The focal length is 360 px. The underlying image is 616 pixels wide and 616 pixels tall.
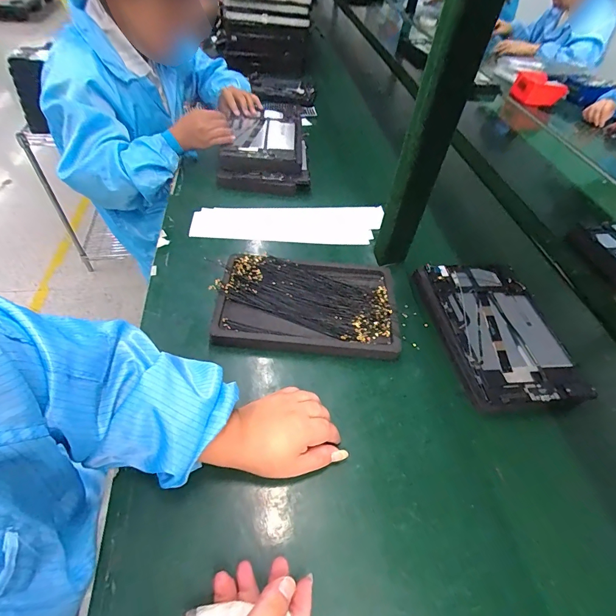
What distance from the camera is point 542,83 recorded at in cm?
109.1

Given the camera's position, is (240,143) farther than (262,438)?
Yes

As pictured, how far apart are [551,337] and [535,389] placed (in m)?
0.101

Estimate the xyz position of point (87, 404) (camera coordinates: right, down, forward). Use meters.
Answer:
(-0.169, 0.074, 0.274)

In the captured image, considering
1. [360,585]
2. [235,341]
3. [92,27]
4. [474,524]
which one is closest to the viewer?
[360,585]

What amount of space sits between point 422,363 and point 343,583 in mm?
253

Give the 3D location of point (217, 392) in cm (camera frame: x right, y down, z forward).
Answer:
(-8.7, 8.1, 34.1)

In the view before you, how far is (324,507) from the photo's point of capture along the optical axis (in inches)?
13.87

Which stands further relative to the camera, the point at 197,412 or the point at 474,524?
the point at 474,524

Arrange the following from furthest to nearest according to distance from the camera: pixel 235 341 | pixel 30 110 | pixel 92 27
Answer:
pixel 30 110 → pixel 92 27 → pixel 235 341

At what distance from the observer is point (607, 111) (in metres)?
1.028

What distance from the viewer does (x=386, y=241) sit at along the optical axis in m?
0.549

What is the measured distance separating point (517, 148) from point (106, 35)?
176.5 centimetres

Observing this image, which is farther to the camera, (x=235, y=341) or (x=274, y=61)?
(x=274, y=61)

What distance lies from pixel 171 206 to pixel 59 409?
478mm

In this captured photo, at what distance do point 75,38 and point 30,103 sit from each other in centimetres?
51.7

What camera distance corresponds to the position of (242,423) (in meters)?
0.349

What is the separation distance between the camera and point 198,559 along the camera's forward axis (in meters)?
0.321

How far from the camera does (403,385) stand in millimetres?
447

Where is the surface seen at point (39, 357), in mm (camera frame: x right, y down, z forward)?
(-183, 33, 244)

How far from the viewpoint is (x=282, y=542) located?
33.2 cm

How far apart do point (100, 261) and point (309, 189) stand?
1.173 meters

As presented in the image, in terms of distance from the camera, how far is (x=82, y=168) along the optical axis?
0.631 meters
